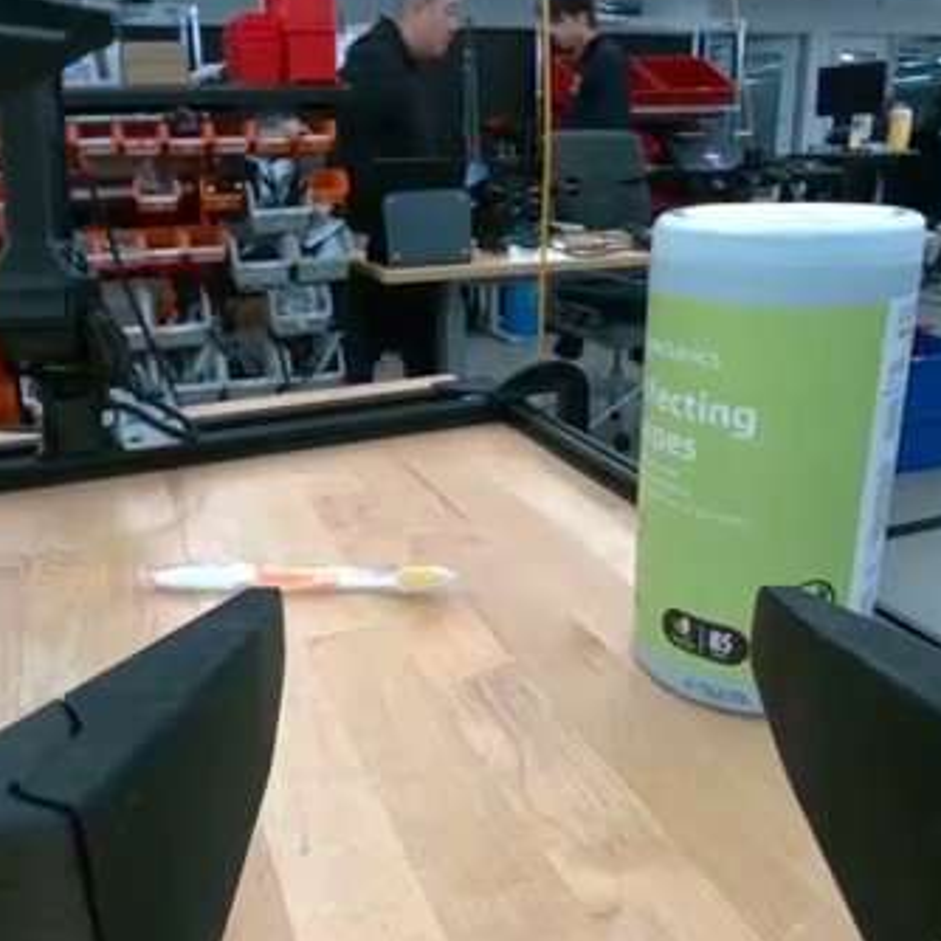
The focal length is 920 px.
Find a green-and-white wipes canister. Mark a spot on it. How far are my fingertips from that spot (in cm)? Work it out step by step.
Where the fingertips would meet: at (513, 624), depth ≈ 10.9 cm
Green-and-white wipes canister: at (784, 280), depth ≈ 33.6 cm
Ahead = object depth - fingertip depth = 33.6 - 10.9 = 22.7 cm
Right of the fingertips ≈ 12.2 cm
Down from the fingertips ≈ -8.8 cm
Total distance = √(ahead² + right² + down²) = √(22.7² + 12.2² + (-8.8)²) = 27.2 cm
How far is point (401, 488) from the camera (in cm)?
68.7
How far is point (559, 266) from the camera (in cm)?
251.5
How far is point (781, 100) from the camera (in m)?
5.028
